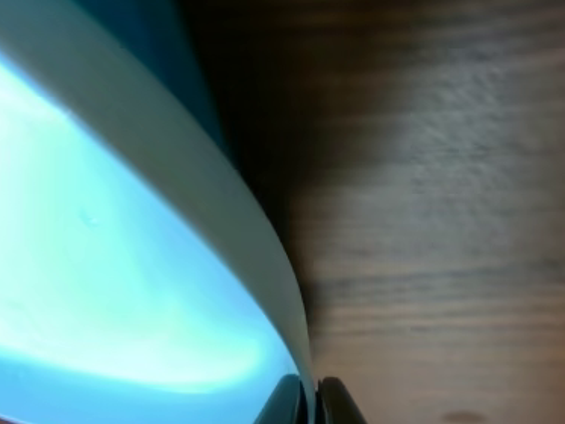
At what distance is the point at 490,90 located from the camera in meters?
0.082

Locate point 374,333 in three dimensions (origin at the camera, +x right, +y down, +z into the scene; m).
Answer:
(0.028, 0.036, 0.145)

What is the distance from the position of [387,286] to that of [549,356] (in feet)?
0.175

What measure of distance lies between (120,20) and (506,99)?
68mm

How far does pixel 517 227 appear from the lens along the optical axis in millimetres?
103

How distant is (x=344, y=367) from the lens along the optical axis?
0.163 meters

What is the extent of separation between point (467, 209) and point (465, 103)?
0.087 feet

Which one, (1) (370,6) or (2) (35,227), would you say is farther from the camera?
(2) (35,227)

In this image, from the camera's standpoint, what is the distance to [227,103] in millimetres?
96

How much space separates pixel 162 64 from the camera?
92mm

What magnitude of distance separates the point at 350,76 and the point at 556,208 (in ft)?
0.165

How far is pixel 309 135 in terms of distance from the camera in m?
0.097

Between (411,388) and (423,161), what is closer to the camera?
(423,161)

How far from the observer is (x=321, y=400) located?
0.262 ft

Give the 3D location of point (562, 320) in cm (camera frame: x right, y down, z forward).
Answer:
(7.2, 2.8, 12.2)

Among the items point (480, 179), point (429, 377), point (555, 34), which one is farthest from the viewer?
point (429, 377)

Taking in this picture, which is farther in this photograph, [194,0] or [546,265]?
[546,265]

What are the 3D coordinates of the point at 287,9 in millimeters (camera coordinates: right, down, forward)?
(1, -33, 80)

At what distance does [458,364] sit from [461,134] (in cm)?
8.7

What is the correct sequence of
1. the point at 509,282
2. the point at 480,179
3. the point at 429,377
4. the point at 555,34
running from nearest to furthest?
the point at 555,34 → the point at 480,179 → the point at 509,282 → the point at 429,377

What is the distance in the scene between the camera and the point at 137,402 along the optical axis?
0.151 meters

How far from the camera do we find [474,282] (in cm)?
11.9

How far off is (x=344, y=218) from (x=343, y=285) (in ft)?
0.084
